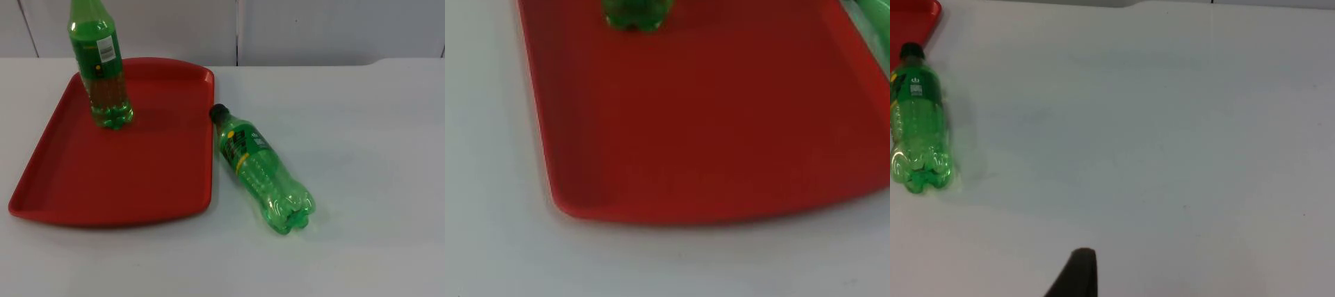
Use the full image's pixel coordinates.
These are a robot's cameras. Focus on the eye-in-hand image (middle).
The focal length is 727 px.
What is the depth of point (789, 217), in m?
0.475
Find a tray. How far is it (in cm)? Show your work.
Pixel: (717, 121)
Edges: (532, 81), (850, 20)
Size in the image = √((850 − 532)² + (81 − 20)²) = 324 px
Real size ≈ 25.7 cm
Distance from the camera = focal length × real size / size in the image = 727 × 25.7 / 324 = 57.7 cm
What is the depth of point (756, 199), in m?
0.478
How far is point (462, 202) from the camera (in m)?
0.487
